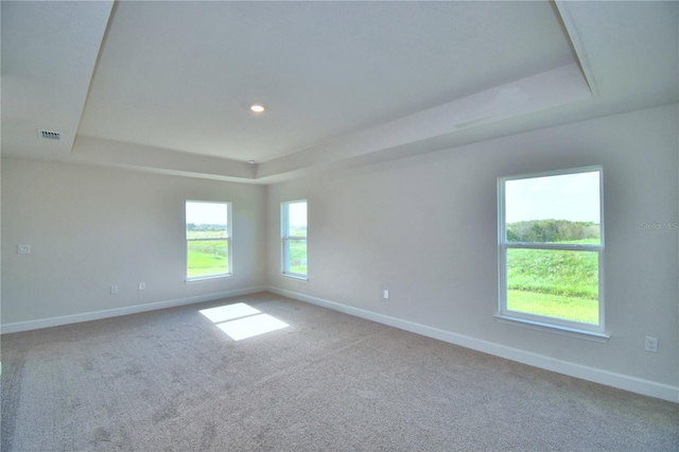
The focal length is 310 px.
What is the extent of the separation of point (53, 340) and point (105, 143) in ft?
8.48

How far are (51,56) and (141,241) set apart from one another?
384cm

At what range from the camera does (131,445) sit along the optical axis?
1.96m

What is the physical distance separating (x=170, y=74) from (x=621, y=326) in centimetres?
425

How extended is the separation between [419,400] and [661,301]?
2099 millimetres

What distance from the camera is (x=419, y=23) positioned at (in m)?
1.81

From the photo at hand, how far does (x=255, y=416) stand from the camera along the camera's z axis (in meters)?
2.26

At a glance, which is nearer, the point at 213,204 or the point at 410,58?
the point at 410,58

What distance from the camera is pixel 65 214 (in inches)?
174

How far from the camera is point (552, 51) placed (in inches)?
83.7

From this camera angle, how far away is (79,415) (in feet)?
7.47

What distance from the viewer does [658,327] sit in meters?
2.47

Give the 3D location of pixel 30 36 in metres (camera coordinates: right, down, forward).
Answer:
(-1.61, -0.99, 1.60)

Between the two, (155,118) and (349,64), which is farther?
(155,118)

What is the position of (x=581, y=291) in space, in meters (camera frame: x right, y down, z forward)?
(2.26, 0.61, 2.85)

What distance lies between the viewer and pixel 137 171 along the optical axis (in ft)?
16.2

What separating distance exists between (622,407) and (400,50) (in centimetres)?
312

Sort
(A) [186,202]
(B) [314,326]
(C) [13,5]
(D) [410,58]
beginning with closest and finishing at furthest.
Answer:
(C) [13,5] < (D) [410,58] < (B) [314,326] < (A) [186,202]

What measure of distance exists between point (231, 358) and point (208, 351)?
1.22 feet

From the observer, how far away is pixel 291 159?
16.4 feet

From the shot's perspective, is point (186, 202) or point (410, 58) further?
point (186, 202)

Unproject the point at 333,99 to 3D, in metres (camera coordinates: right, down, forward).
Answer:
(-0.05, -1.19, 2.87)

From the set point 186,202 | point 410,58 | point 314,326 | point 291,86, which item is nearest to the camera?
point 410,58
